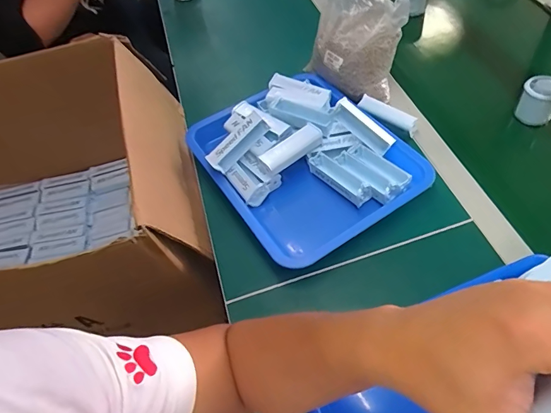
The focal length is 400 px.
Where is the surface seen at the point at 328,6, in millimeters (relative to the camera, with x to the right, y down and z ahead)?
(90, -333, 666)

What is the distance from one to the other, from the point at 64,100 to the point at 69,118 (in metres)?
0.046

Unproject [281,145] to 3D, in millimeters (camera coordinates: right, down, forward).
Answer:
(10, -91, 594)

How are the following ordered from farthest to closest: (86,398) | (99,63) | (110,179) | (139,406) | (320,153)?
(110,179) → (99,63) → (320,153) → (139,406) → (86,398)

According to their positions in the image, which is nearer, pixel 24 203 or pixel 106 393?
pixel 106 393

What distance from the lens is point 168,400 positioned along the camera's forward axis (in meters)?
0.306

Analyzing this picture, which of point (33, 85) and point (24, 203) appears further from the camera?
point (24, 203)

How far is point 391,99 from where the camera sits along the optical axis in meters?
0.697

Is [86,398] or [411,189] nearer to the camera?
[86,398]

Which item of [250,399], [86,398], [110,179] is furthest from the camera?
[110,179]

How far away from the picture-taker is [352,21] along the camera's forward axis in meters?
0.639

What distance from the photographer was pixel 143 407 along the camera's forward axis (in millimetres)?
291

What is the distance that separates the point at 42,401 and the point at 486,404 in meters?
0.235

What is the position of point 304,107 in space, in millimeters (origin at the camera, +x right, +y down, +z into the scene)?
(48, -157, 633)

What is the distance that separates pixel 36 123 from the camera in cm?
82.8

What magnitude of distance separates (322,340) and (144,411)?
5.41 inches

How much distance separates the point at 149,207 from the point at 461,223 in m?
0.406

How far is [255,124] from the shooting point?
1.915ft

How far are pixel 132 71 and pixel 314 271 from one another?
402 millimetres

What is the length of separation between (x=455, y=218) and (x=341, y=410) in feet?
0.960

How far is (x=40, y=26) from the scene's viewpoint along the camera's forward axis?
46.23 inches

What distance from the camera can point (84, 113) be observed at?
81.9cm

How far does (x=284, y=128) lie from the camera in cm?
62.0
